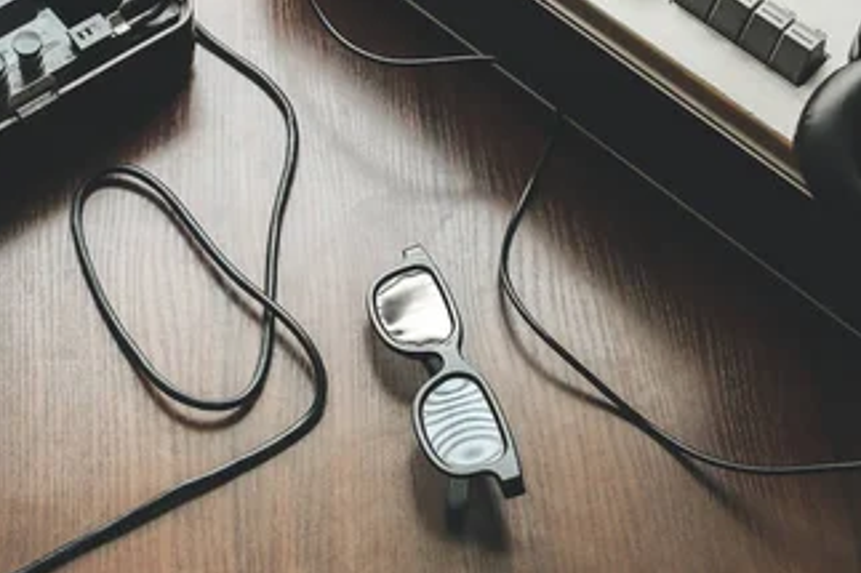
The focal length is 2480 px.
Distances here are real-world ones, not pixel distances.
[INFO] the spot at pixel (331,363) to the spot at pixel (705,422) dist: 0.2 metres
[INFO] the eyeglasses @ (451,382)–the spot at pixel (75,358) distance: 0.2 metres
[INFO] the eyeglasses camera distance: 1.3 metres
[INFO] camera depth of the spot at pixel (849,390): 1.3 metres
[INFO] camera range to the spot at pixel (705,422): 1.3 metres
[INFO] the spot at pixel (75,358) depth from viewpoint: 1.3 metres
